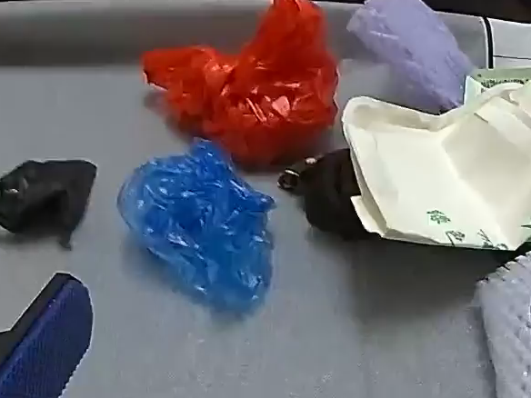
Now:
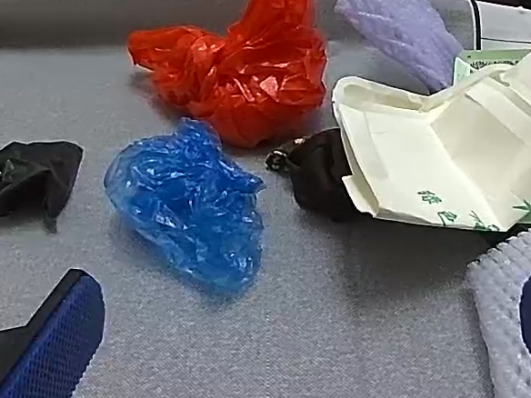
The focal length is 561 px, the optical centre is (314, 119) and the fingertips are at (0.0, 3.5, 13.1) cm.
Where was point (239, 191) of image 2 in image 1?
[250, 210]
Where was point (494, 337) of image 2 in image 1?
[500, 355]
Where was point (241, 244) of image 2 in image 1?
[252, 263]
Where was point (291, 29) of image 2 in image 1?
[302, 49]
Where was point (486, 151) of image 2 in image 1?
[495, 170]
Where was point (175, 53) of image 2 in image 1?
[188, 72]
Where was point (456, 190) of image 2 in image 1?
[465, 209]
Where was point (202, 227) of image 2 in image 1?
[214, 245]
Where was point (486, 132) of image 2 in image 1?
[495, 151]
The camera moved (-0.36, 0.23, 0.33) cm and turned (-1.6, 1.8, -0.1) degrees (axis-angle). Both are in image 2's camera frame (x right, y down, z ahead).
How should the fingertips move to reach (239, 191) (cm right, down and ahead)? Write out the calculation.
In image 1: (250, 210)
Lens distortion: small
Corrected for the turn = (250, 210) rotated by (1.6, -1.8, 0.1) degrees = (232, 194)
Shift in x = 232 − 239 = -7 px, too small to triangulate
Estimated depth ≈ 25.5 cm
Right of the camera = (x − centre x) × depth ÷ focal length = (239 − 314) × 25.5 ÷ 561 = -3.4 cm
Down from the camera = (y − centre y) × depth ÷ focal length = (191 − 119) × 25.5 ÷ 561 = 3.3 cm
From the fingertips = (right, down, depth) − fingertips = (-3.4, 3.3, 25.5) − (0.0, 3.5, 13.1) = (-3.4, -0.2, 12.4) cm
Would closing now pinch that exact spot? no
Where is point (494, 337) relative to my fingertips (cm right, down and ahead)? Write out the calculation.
In image 1: (500, 355)
Lens distortion: too large to triangulate
Estimated depth ≈ 20.5 cm
Right of the camera ≈ 7.2 cm
Down from the camera ≈ 8.7 cm
From the fingertips = (right, down, depth) − fingertips = (7.2, 8.7, 20.5) − (0.0, 3.5, 13.1) = (7.2, 5.2, 7.4) cm
Would closing now pinch that exact spot? no
